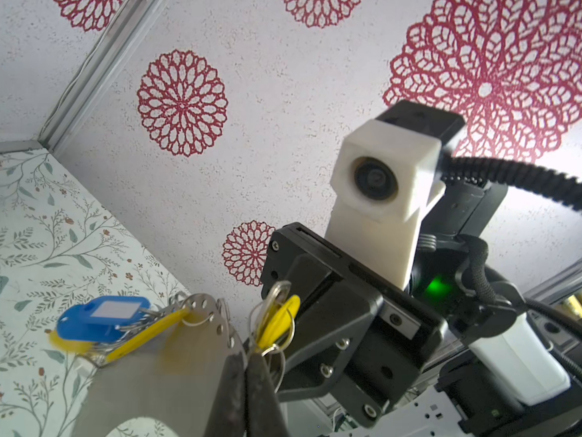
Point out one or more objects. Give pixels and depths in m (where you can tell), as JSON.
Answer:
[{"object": "blue key", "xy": [104, 318]}, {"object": "yellow key", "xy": [279, 314], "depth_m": 0.108}, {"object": "ring", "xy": [154, 373]}]

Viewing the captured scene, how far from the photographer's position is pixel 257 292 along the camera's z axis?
28.46 inches

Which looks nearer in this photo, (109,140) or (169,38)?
(169,38)

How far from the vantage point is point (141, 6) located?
1.605ft

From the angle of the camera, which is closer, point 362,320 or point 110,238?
point 362,320

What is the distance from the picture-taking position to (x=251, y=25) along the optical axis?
0.538 metres

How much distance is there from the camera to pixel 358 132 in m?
0.119

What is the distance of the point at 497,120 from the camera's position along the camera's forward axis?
0.634 metres

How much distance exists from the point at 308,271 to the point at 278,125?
1.644 feet

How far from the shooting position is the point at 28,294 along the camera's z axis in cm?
32.2

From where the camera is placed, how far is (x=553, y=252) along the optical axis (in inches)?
28.96

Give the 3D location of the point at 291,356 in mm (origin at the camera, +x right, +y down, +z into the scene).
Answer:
(-1, 56, 120)

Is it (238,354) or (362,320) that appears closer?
(238,354)

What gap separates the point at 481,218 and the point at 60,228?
0.593m

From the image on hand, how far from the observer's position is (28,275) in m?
0.335

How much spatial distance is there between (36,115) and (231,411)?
719 millimetres

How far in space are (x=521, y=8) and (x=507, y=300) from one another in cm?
58.5

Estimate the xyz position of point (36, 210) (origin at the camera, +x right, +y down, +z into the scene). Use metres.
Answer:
(-0.450, -0.014, 0.405)
